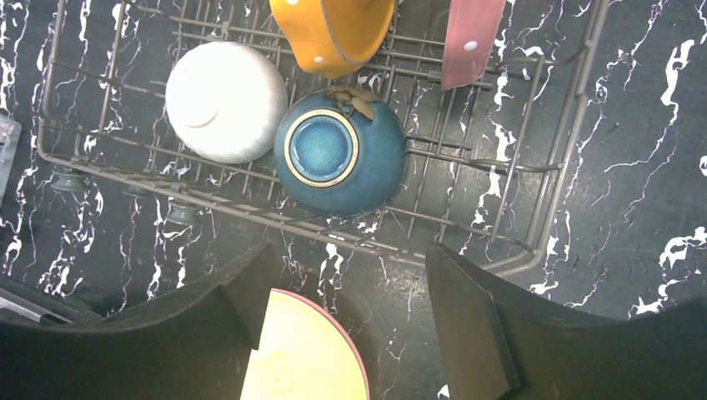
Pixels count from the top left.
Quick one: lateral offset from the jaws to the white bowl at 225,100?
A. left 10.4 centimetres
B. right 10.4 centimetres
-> A
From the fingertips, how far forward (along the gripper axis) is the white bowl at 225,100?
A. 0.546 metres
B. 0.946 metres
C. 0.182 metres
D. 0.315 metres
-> C
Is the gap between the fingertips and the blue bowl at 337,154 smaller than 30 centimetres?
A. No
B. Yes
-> B
